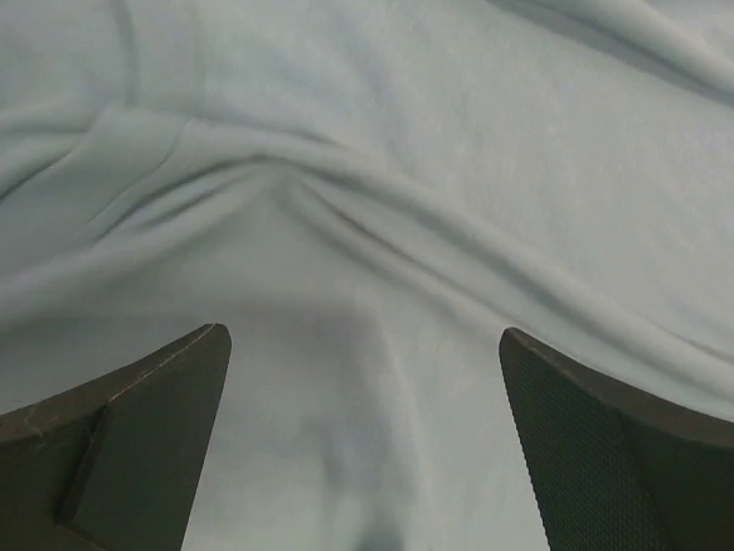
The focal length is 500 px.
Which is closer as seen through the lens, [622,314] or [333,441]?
[333,441]

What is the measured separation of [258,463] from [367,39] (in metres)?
0.181

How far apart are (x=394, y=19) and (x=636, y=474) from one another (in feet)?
0.670

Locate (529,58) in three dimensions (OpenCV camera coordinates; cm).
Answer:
(8.2, -10.9, 24.7)

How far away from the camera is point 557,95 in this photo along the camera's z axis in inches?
10.04

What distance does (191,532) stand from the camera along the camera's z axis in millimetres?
183

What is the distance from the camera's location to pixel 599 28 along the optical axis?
0.267 m

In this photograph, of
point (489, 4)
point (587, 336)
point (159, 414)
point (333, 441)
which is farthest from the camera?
point (587, 336)

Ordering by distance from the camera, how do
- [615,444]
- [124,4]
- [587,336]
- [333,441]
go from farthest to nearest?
[587,336], [333,441], [124,4], [615,444]

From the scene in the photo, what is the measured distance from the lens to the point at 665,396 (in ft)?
0.949

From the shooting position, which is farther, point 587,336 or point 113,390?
point 587,336

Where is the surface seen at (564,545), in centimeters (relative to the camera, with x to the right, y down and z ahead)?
(4.1, 5.5, 10.0)

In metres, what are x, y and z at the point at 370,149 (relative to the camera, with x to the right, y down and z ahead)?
(0.002, -0.054, 0.213)

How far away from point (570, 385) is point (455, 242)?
0.138 metres

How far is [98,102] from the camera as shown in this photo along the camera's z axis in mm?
171

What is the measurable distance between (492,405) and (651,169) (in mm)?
168

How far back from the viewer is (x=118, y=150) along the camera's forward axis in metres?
0.173

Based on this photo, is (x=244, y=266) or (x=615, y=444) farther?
(x=244, y=266)

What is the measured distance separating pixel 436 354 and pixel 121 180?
14.7 cm

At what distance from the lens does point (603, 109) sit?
0.881ft

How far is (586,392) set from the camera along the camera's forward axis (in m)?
0.092

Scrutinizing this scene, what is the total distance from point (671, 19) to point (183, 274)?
12.23 inches

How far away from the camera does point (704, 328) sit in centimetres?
30.4
